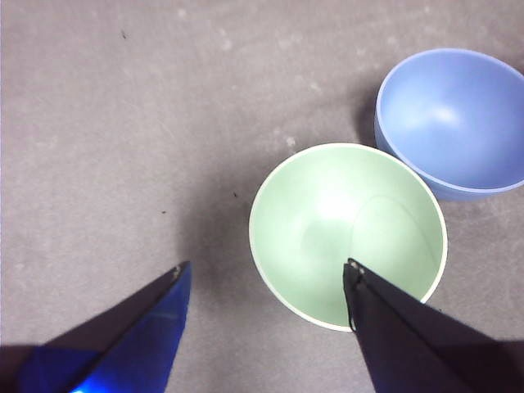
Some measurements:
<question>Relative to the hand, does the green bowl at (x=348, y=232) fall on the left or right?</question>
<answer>right</answer>
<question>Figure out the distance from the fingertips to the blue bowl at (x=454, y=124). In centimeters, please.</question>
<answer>34.8 centimeters</answer>
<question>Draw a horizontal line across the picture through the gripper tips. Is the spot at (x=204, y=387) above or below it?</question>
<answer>below</answer>
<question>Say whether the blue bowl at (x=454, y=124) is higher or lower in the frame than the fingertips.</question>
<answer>higher</answer>
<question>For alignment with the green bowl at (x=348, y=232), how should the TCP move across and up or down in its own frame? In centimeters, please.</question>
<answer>right: 7.6 centimeters, down: 8.6 centimeters</answer>
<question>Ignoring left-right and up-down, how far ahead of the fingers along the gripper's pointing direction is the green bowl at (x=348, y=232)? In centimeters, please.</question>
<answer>21.7 centimeters</answer>
